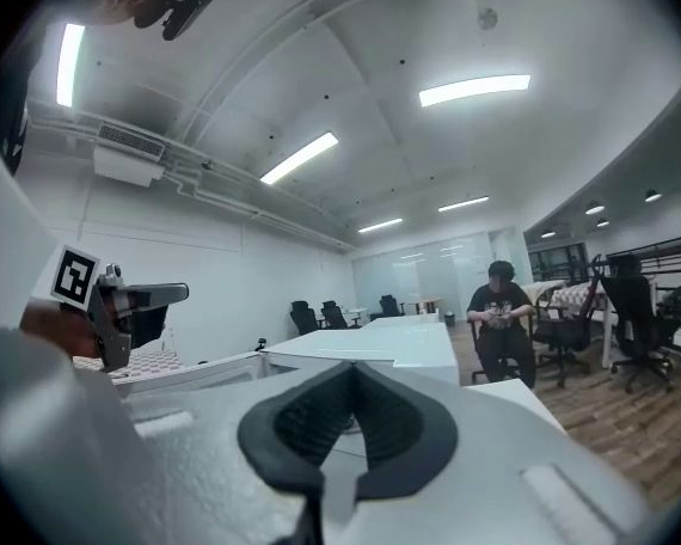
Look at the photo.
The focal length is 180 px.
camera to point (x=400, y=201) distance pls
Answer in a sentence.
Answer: Point (x=400, y=201) has a depth from the camera of 5.08m.
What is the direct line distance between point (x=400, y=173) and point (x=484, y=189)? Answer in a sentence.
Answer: As the crow flies, point (x=400, y=173) to point (x=484, y=189) is 2.90m.
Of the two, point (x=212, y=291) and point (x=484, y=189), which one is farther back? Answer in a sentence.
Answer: From the camera's viewpoint, the farther of point (x=212, y=291) and point (x=484, y=189) is point (x=484, y=189).
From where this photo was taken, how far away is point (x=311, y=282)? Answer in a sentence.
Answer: From the viewpoint of this photo, point (x=311, y=282) is 4.98m away.
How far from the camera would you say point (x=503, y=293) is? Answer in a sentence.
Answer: The estimated depth of point (x=503, y=293) from the camera is 1.26m.
